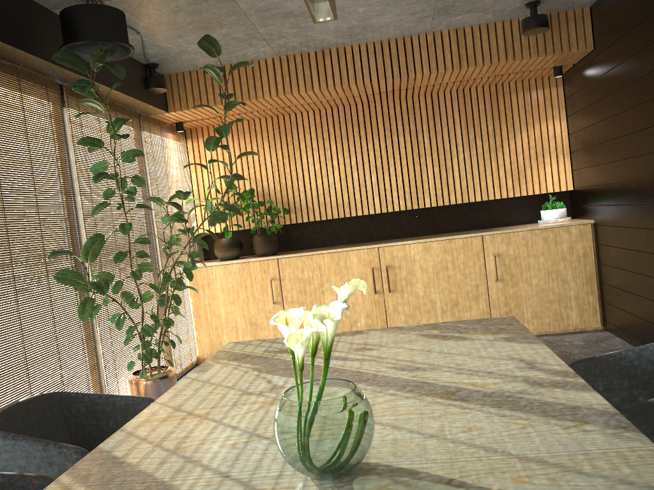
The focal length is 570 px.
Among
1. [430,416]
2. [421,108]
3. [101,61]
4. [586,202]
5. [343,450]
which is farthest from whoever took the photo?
[421,108]

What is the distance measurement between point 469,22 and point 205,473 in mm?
5423

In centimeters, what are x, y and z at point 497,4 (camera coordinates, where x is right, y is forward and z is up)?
(164, 543, 231)

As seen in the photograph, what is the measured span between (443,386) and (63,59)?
134 inches

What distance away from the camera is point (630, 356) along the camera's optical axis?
2.65 metres

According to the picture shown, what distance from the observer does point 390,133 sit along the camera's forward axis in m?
7.47

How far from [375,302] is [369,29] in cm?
308

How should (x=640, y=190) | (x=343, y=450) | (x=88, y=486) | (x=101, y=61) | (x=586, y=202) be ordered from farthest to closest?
(x=586, y=202) → (x=640, y=190) → (x=101, y=61) → (x=88, y=486) → (x=343, y=450)

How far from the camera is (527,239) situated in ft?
21.5

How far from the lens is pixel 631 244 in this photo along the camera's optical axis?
5.47 meters

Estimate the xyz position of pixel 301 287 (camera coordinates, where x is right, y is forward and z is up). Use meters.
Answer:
(-0.31, 6.92, -0.52)

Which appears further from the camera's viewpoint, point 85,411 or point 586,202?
point 586,202

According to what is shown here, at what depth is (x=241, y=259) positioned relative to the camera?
7136mm

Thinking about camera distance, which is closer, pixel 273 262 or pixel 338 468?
pixel 338 468

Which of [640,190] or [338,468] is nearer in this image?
[338,468]

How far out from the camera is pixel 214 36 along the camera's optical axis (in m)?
5.37

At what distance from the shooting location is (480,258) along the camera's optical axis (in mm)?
6641

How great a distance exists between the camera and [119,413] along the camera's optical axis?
2981mm

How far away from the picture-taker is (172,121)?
6.95m

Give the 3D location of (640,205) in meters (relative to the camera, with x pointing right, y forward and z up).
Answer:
(2.87, 5.19, 0.36)

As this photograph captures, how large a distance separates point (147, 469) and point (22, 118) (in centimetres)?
340

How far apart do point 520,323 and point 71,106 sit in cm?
410

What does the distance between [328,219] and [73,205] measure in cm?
342
